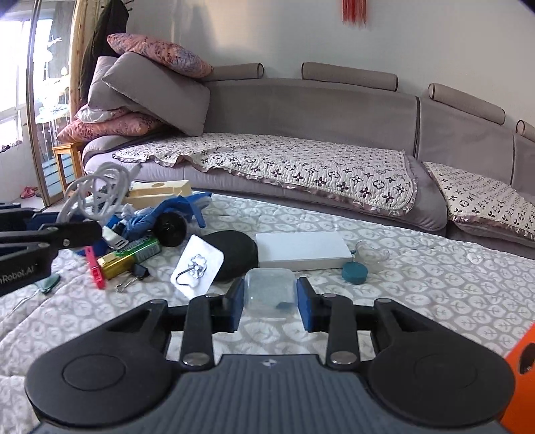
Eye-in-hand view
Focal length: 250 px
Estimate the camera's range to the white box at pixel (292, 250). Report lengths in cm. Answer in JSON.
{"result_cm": 23.1}
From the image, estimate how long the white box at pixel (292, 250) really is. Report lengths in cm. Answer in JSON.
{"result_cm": 8.6}
